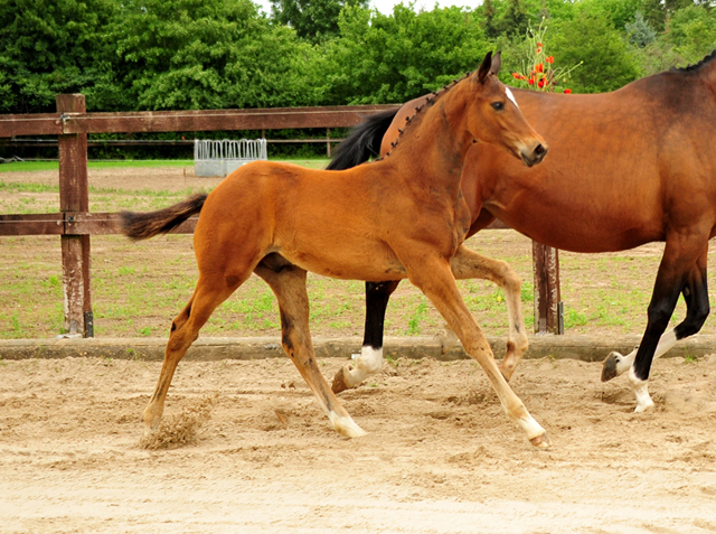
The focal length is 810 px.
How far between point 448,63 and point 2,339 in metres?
31.2

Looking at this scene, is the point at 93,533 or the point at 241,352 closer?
the point at 93,533

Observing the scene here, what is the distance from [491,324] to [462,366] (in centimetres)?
113

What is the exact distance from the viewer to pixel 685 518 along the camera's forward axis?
2764 mm

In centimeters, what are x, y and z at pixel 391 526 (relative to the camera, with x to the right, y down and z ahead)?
(11, 88, 275)

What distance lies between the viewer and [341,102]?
3531cm

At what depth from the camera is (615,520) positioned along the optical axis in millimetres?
2764

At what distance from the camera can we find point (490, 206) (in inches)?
181

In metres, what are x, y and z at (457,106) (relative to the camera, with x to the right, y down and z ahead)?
(0.46, -0.74, 3.74)

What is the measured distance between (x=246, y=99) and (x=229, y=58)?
248 cm

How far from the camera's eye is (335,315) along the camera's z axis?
6.91 meters

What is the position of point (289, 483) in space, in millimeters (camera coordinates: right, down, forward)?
(-277, 869, 3260)

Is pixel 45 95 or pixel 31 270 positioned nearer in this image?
pixel 31 270

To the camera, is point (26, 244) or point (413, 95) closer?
point (26, 244)

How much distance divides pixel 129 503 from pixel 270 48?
116ft

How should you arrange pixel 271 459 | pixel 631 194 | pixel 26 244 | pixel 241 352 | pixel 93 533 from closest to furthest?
pixel 93 533 < pixel 271 459 < pixel 631 194 < pixel 241 352 < pixel 26 244

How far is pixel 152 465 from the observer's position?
3559 millimetres

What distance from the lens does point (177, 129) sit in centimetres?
604

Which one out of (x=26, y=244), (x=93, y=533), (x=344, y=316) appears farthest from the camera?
(x=26, y=244)

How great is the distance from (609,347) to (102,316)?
4240 millimetres

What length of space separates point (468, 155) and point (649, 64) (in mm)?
33940

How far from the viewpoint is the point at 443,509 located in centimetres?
289

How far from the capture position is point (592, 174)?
173 inches
